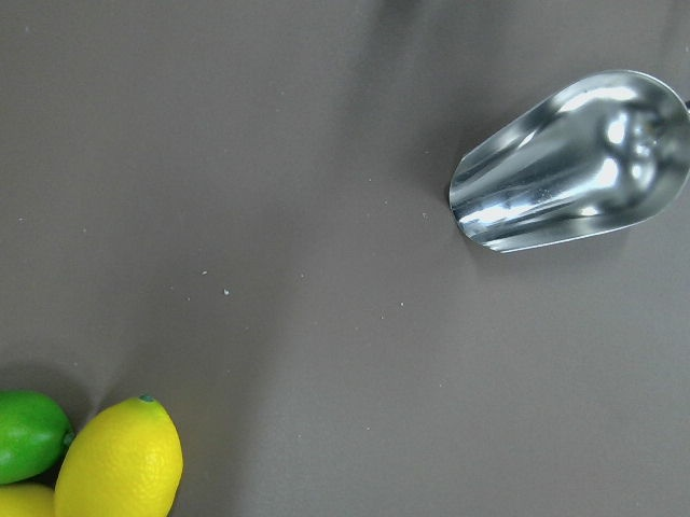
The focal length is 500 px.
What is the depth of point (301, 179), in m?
0.340
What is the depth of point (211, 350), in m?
0.336
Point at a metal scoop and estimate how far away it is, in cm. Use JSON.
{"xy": [593, 162], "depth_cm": 32.3}
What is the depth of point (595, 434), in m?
0.351
